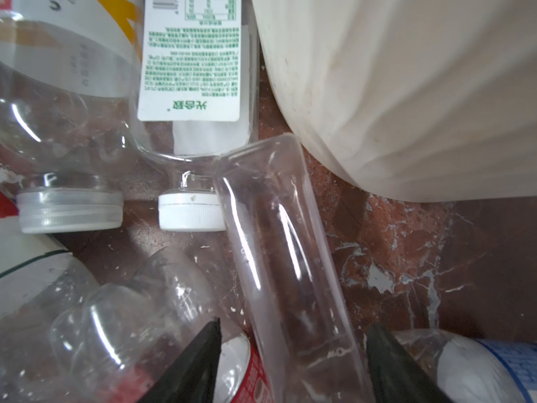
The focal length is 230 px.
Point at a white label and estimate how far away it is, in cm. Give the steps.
Location: (190, 74)
Edge pixels: (142, 60), (240, 60)
Size in the image = 240 − 142 = 98 px
Physical size ≈ 5.2 cm
Depth = focal length × physical size / size in the image = 230 × 5.2 / 98 = 12.2 cm
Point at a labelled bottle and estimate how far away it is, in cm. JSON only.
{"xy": [56, 49], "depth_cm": 10.1}
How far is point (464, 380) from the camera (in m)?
0.11
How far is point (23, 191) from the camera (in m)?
0.11
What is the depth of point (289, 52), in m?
0.08
